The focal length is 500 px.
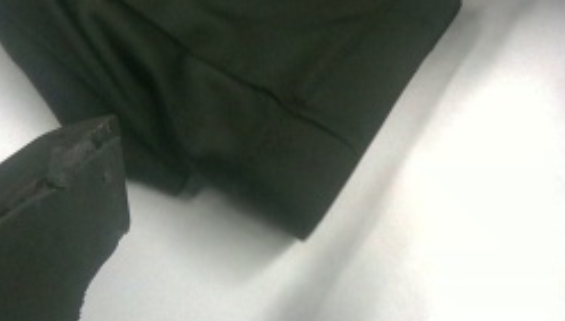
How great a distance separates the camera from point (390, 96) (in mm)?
193

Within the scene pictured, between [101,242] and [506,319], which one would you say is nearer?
[101,242]

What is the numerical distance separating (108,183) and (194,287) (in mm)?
82

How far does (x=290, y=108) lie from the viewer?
0.556 feet

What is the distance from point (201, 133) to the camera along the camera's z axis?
0.16m

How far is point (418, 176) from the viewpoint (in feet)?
0.63

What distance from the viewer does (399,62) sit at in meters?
0.20

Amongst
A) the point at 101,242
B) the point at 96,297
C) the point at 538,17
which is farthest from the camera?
the point at 538,17

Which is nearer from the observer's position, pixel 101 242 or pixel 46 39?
pixel 101 242

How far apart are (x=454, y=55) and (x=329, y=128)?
0.315 ft

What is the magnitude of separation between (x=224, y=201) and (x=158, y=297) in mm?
37

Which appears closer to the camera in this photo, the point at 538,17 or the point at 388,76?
the point at 388,76

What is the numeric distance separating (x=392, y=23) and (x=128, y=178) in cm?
12.7

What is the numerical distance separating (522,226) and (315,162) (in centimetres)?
8.9

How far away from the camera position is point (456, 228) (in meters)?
0.18

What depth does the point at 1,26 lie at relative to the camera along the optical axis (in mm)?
178

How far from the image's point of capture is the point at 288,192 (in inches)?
6.20

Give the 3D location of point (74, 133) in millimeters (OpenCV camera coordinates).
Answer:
(-34, -5, 85)

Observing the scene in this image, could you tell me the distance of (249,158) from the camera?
158 mm

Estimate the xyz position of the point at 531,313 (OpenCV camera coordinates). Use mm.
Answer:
(88, 54, 171)

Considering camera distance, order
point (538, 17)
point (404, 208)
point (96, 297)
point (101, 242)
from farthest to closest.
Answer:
1. point (538, 17)
2. point (404, 208)
3. point (96, 297)
4. point (101, 242)

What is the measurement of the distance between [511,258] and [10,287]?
16.7cm

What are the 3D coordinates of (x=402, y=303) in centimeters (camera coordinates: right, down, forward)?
(4.0, 4.8, 16.7)
